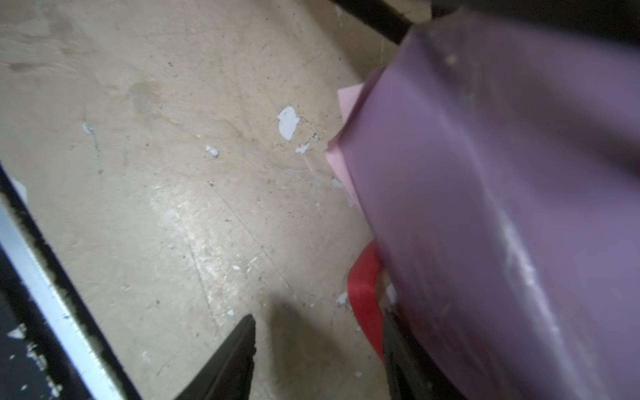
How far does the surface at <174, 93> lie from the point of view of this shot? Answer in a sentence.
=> Measured from the camera, the surface at <174, 93> is 120 millimetres away.
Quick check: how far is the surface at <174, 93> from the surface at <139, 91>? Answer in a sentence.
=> The straight-line distance between the surface at <174, 93> and the surface at <139, 91> is 17 millimetres.
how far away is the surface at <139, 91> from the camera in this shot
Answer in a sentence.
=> From the viewpoint of this photo, the surface at <139, 91> is 118 millimetres away.
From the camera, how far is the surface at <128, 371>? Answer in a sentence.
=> The distance between the camera and the surface at <128, 371> comes out to 104 millimetres.
